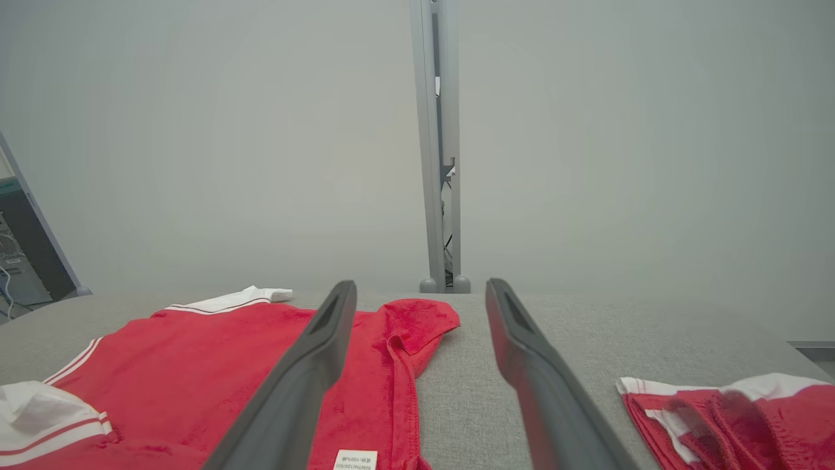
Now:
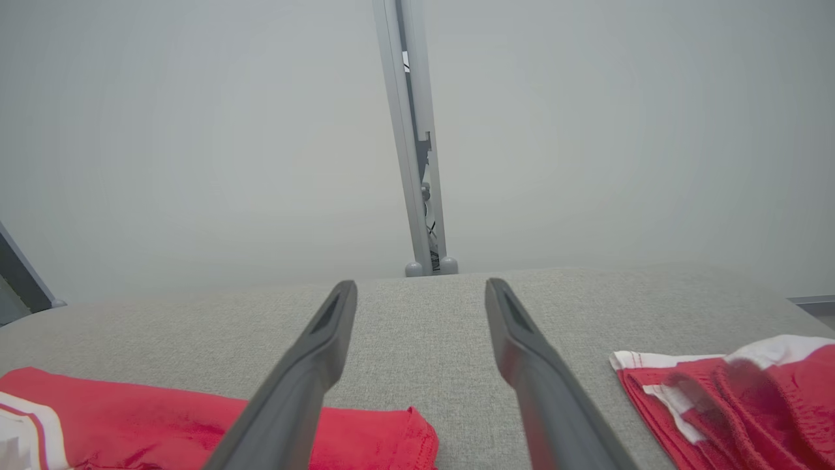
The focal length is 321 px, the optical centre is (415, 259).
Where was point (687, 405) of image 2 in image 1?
[685, 429]
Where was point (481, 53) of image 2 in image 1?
[508, 89]
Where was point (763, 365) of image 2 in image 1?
[753, 398]
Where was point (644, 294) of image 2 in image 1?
[650, 327]
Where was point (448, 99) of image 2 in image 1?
[474, 128]
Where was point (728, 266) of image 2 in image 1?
[735, 305]
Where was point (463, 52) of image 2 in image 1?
[492, 87]
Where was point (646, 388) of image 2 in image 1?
[648, 411]
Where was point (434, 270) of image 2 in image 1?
[447, 287]
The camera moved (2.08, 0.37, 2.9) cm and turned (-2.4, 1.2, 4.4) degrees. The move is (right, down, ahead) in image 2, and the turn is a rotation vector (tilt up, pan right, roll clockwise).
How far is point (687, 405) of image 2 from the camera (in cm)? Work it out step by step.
Same point in image 1: (685, 429)
Lens distortion: too large to triangulate
Estimated depth ≈ 18.0 cm
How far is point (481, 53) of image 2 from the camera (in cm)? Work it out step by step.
Same point in image 1: (508, 89)
Lens distortion: small
Corrected for the turn = (508, 89) rotated by (2.4, -1.2, -4.4) degrees = (489, 66)
Parallax in y = 66 - 53 = 13 px
Pixels from centre = 66 - 259 = -193 px
Depth = (focal length * move down - pixels from centre * move ahead) / parallax = (321 * 0.37 - (-193) * 2.9) / 13 = (118.77 - (-559.7)) / 13 = 678.47 / 13 = 52.2 cm
